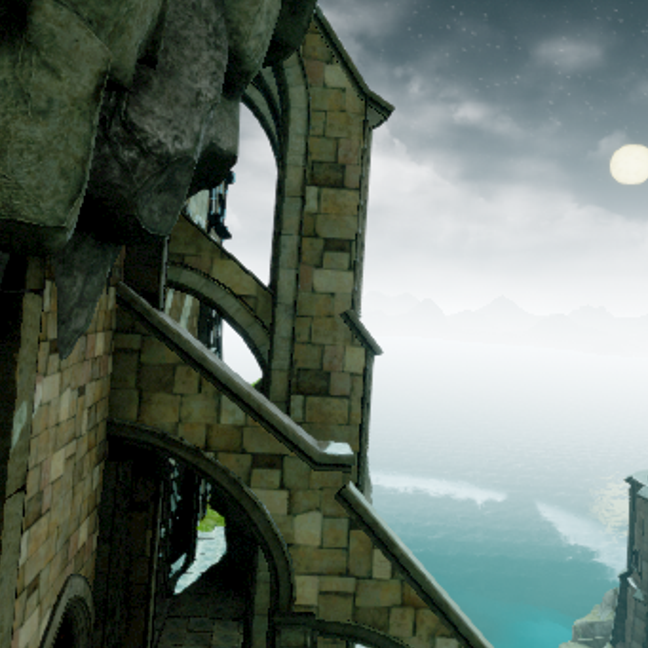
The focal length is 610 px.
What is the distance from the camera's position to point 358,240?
51.0ft

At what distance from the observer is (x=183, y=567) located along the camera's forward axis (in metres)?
23.7

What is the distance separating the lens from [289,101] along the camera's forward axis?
15261mm

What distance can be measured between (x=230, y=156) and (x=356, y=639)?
9007 millimetres

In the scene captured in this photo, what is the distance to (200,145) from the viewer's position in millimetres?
8412

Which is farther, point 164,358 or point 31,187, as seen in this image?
point 164,358

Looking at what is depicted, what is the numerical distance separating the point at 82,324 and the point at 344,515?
19.7 feet

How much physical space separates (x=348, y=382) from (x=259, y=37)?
920 cm

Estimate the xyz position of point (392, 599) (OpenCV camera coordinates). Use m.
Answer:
(1.22, 4.99, 11.70)

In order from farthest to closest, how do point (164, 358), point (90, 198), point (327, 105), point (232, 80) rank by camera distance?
point (327, 105), point (164, 358), point (232, 80), point (90, 198)

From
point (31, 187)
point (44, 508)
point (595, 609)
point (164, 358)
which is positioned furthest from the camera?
point (595, 609)

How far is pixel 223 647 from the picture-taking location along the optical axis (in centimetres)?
1872

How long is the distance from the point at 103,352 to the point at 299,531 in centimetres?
481

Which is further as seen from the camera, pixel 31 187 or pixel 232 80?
pixel 232 80

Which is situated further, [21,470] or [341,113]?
[341,113]

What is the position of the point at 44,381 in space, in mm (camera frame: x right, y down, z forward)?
(-3608, 697, 7776)

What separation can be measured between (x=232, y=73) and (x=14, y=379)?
5.37 metres

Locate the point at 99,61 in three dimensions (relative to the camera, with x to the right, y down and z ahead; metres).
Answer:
(-2.36, -2.76, 6.08)

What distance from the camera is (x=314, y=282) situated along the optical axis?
15.6 metres

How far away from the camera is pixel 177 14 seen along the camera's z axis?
7.74m

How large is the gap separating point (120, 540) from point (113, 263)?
16.8ft

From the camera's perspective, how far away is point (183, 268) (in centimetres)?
1528

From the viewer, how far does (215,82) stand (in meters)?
8.33
